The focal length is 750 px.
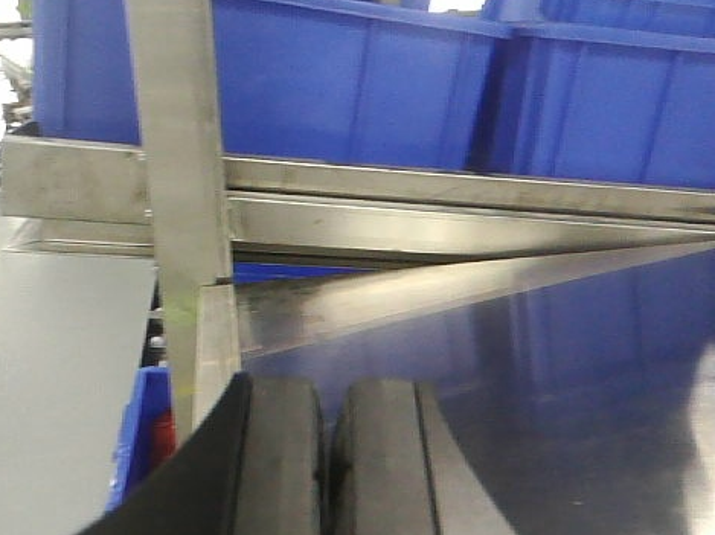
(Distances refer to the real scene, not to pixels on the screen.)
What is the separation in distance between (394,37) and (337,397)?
16.35 inches

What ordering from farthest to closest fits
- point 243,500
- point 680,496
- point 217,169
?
point 217,169
point 680,496
point 243,500

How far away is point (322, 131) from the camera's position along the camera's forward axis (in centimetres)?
74.4

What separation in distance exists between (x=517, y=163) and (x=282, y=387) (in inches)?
27.14

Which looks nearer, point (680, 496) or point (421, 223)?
point (680, 496)

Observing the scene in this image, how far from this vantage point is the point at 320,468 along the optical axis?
92mm

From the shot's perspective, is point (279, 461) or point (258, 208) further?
point (258, 208)

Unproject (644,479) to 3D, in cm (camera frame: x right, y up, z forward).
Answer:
(12.9, -9.6, 35.3)

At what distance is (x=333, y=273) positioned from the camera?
67.0 centimetres

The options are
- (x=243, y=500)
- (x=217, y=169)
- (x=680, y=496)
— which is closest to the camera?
(x=243, y=500)

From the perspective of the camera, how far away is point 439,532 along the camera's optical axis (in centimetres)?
8.0

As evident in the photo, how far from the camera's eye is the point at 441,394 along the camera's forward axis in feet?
1.436

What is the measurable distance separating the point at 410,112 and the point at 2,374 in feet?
4.474

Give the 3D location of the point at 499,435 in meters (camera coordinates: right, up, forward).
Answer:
(0.073, -0.086, 0.395)

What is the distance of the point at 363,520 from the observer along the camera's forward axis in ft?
0.266

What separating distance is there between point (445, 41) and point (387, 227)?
0.213 meters

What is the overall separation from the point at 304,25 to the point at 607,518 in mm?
521

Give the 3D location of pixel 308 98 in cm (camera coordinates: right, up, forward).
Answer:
(-4.7, 16.4, 72.8)

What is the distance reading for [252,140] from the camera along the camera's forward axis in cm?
72.9

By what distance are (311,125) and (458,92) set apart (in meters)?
0.152

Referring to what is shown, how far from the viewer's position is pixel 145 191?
0.623 meters

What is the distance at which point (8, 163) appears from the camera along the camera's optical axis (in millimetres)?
613

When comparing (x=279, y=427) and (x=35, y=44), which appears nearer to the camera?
(x=279, y=427)
